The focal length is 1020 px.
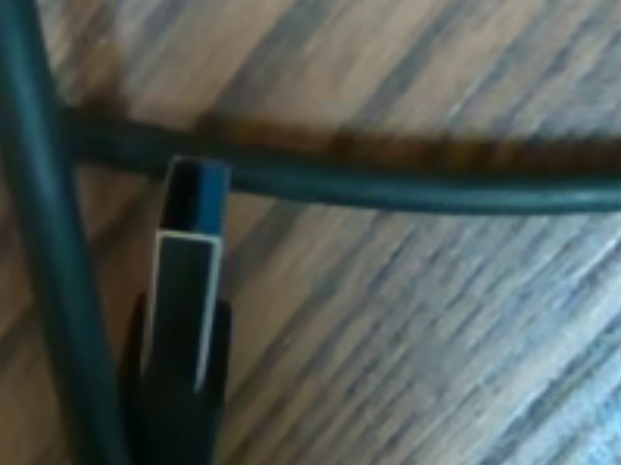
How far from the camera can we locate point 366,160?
0.087 meters

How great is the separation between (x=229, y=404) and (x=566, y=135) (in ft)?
0.120

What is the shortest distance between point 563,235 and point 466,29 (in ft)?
0.063

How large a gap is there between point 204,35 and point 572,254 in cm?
3.6

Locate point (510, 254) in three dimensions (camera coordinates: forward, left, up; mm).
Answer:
(89, -16, -2)

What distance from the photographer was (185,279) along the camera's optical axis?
84 mm

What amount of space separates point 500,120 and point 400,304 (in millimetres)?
18

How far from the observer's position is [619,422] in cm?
9.3

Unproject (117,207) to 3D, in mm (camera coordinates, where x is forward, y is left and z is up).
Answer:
(87, 17, 2)

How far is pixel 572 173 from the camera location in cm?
8.8

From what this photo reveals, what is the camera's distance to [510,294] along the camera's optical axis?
0.090 meters

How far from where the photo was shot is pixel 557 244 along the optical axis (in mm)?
89

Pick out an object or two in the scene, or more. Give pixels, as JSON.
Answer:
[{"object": "lone cable", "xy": [572, 185]}]

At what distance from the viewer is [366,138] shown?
8.6 centimetres

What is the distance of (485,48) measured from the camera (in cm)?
8.5
